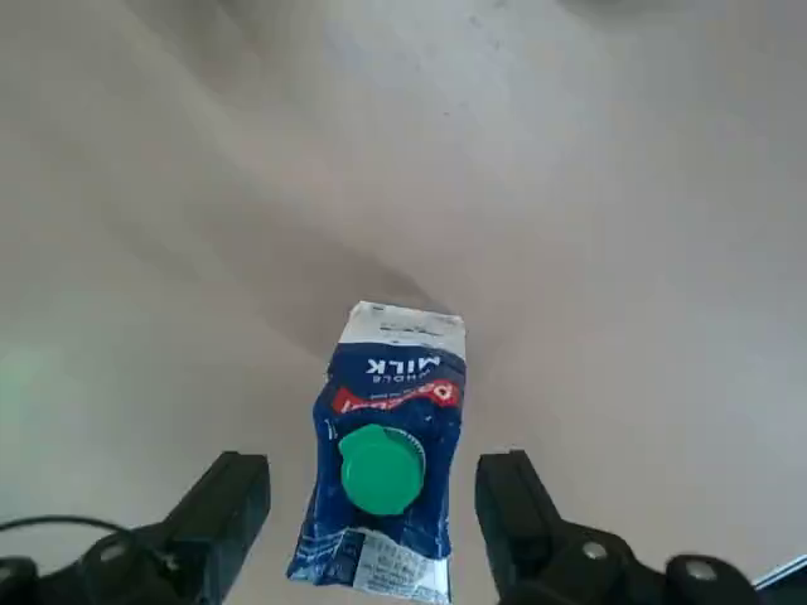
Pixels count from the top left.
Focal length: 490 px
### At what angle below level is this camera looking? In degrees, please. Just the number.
73

